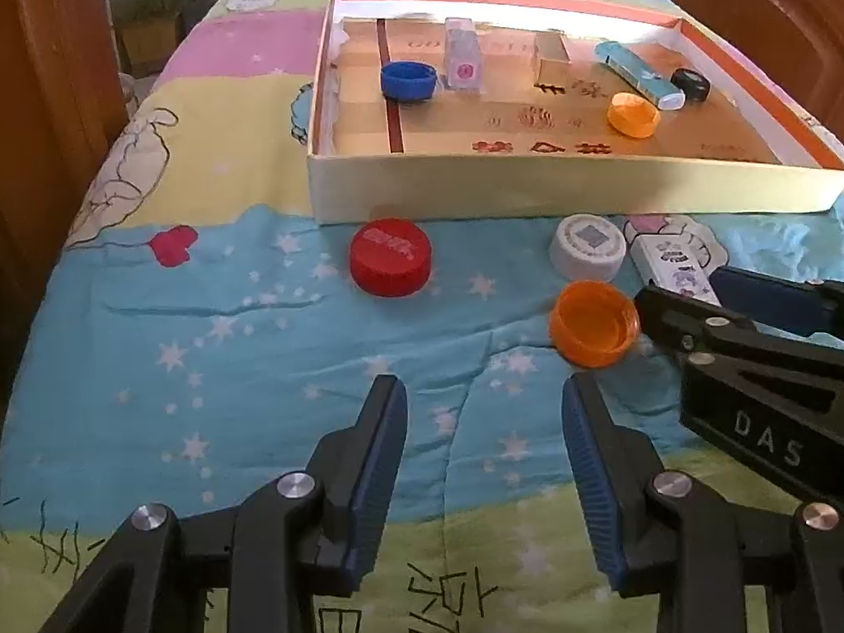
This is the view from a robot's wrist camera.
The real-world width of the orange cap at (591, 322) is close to 3 centimeters.
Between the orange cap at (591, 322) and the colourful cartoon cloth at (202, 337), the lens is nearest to the colourful cartoon cloth.
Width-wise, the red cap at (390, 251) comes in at 3 centimeters.
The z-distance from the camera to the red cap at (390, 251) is 18 centimeters.
